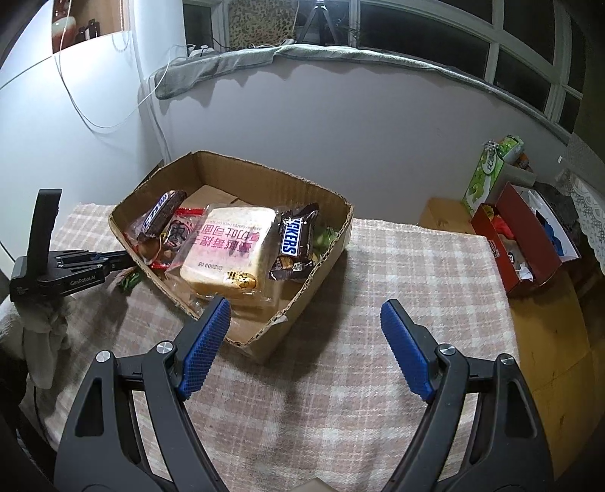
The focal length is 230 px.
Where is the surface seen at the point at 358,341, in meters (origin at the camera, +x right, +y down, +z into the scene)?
(0.049, 0.091, 0.189)

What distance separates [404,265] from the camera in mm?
242

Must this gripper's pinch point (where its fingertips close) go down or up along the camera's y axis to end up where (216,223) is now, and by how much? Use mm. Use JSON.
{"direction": "up", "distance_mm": 53}

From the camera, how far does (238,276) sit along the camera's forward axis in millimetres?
185

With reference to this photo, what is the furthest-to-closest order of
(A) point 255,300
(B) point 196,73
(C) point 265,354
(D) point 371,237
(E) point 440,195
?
(E) point 440,195
(B) point 196,73
(D) point 371,237
(A) point 255,300
(C) point 265,354

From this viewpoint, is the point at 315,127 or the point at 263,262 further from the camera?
the point at 315,127

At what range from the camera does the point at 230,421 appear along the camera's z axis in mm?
139

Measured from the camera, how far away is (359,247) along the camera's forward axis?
10.26 inches

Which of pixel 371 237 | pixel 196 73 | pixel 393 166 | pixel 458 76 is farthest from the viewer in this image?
pixel 393 166

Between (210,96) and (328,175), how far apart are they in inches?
17.41

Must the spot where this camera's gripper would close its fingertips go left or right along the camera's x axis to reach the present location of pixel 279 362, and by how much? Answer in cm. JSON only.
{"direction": "left", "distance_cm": 2.1}

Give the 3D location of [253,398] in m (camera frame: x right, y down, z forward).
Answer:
(-0.041, 0.130, 0.156)

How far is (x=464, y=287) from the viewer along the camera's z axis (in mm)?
217

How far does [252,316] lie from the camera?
0.656ft

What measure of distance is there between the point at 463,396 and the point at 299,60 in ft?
2.150

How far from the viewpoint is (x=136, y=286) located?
0.734ft

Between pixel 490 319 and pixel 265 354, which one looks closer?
pixel 265 354

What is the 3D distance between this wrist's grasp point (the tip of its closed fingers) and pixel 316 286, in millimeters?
62

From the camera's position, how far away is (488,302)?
0.200 m

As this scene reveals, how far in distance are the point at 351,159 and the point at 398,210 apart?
0.873 ft

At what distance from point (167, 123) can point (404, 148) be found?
2.480 ft

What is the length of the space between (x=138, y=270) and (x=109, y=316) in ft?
0.242

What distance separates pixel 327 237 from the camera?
0.793ft

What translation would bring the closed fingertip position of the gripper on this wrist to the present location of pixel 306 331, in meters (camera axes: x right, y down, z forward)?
(0.002, 0.046, 0.068)

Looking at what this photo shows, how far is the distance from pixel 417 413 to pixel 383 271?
0.150 m

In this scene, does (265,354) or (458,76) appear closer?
(265,354)

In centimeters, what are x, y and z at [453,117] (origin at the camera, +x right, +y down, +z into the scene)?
(43.0, -35.1, 50.0)
